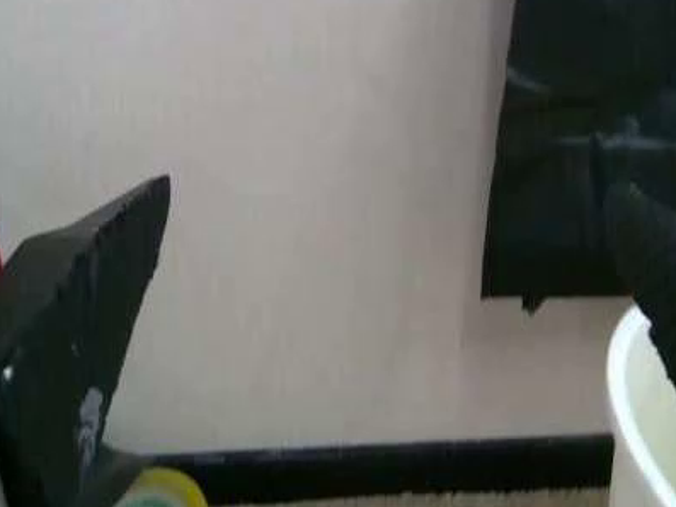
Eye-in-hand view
Operator: Give the 3D distance separating pixel <155, 492> and pixel <576, 97>. Answer in inches.
Robot: roughly 17.0 inches
Operator: Judging by depth only, is pixel <339, 329> nearer to the viewer than pixel <28, 7>?
Robot: nope
Operator: Please determine how far apart pixel <28, 7> and pixel <177, 385> are. Answer in inches.
Robot: roughly 11.8 inches
Operator: Quick check: how far is pixel <375, 393> from pixel <339, 329>? Answer in inches.
Robot: roughly 2.7 inches
Operator: I need to know which of pixel <375, 393> and pixel <576, 97> is farther from the camera.
Robot: pixel <375, 393>
